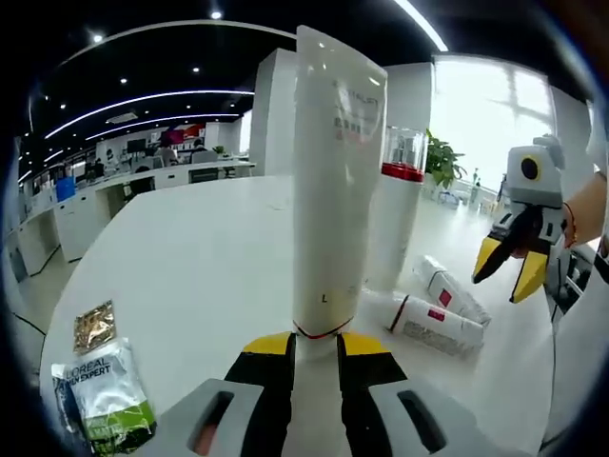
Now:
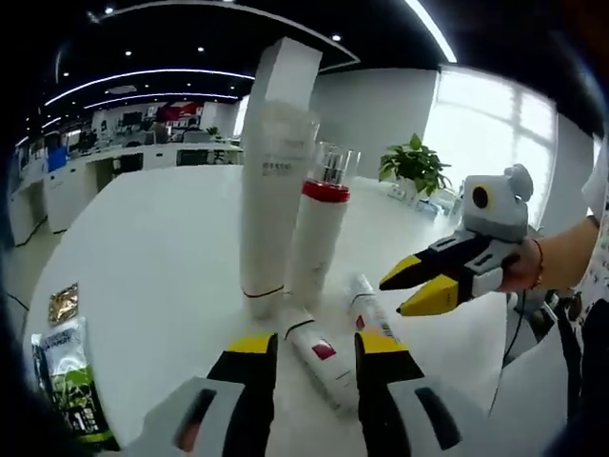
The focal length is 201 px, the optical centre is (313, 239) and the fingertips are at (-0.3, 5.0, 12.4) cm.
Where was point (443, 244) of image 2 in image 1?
[504, 220]
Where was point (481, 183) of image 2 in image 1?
[528, 154]
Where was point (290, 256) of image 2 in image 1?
[371, 235]
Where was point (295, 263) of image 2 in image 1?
[374, 244]
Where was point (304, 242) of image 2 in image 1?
[381, 222]
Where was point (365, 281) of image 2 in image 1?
[432, 261]
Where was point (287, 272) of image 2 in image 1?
[368, 254]
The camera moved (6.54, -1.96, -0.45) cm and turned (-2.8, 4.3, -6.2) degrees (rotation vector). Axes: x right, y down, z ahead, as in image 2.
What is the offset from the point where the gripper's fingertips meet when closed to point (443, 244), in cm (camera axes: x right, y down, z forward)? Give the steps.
In image 1: (504, 220)
Lens distortion: too large to triangulate
Depth ≈ 18.1 cm
Right of the camera ≈ 13.9 cm
Down from the camera ≈ 0.5 cm
From the fingertips = (right, down, depth) - fingertips = (13.9, 0.5, 18.1) - (-0.3, 5.0, 12.4) = (14.2, -4.5, 5.7) cm
Is that point where the fingertips would close? no
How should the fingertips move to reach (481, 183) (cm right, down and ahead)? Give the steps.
In image 1: (528, 154)
Lens distortion: too large to triangulate
Depth ≈ 13.9 cm
Right of the camera ≈ 16.4 cm
Down from the camera ≈ -5.5 cm
From the fingertips = (right, down, depth) - fingertips = (16.4, -5.5, 13.9) - (-0.3, 5.0, 12.4) = (16.7, -10.5, 1.5) cm
Is that point where the fingertips would close? no
